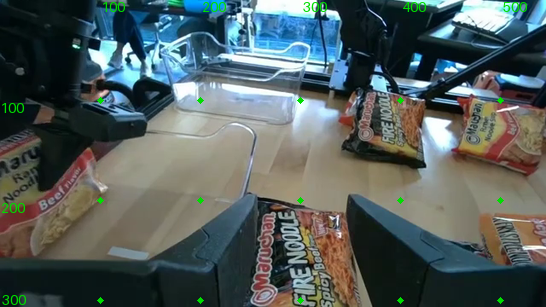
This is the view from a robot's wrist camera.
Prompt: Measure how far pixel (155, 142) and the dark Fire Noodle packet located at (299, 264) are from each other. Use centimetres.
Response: 31.2

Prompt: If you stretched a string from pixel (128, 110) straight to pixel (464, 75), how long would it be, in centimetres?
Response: 59.3

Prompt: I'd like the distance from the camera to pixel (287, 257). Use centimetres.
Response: 25.1

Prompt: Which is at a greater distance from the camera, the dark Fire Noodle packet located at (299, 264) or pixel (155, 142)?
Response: pixel (155, 142)

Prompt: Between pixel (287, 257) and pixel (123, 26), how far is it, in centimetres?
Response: 288.6

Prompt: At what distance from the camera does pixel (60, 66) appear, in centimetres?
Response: 22.6

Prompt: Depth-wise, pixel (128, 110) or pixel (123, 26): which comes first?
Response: pixel (128, 110)

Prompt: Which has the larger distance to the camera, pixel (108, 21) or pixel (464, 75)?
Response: pixel (108, 21)

